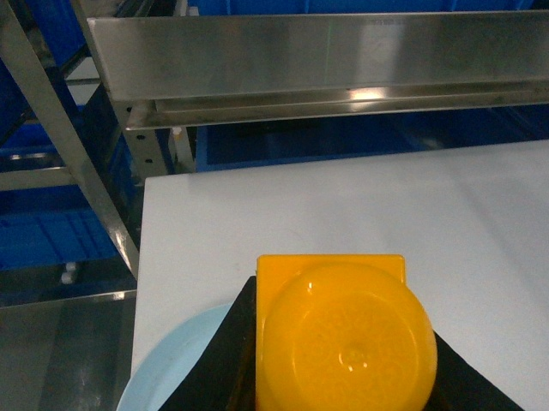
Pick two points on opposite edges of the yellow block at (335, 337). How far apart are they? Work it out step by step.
Physical size ≈ 3.3 cm
Edge pixels: (258, 337), (434, 337)
Size in pixels = 434 - 258 = 176 px
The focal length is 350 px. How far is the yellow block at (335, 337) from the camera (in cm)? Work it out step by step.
Distance = focal length * physical size / size in pixels = 350 * 3.3 / 176 = 6.6 cm
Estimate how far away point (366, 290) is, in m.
0.07
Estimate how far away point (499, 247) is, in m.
0.37
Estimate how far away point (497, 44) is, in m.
0.34
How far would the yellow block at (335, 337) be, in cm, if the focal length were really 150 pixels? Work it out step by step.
Distance = focal length * physical size / size in pixels = 150 * 3.3 / 176 = 2.8 cm
